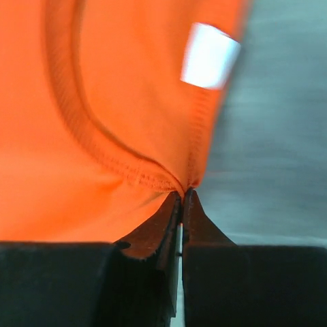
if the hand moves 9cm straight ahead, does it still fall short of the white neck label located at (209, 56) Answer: nope
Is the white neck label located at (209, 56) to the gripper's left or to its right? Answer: right
